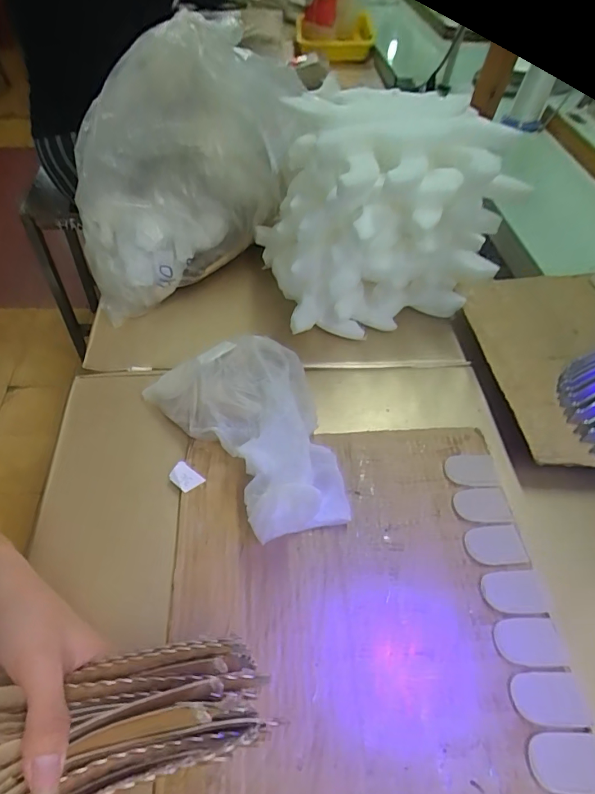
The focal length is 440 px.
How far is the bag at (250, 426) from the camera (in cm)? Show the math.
Opposite edges: (204, 352), (343, 525)
Physical size ~ 20.4 cm
Apparent size = sqrt((343 - 204)**2 + (525 - 352)**2) = 222 px
Depth = focal length * physical size / apparent size = 440 * 20.4 / 222 = 40.4 cm
